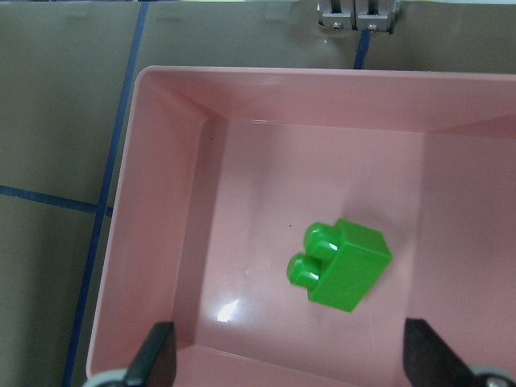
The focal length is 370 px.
Counting only the direction the gripper points, the green brick at (x=348, y=255) is ahead of the jaw tips by 12.0 cm.
The green brick at (x=348, y=255) lies to the gripper's right.
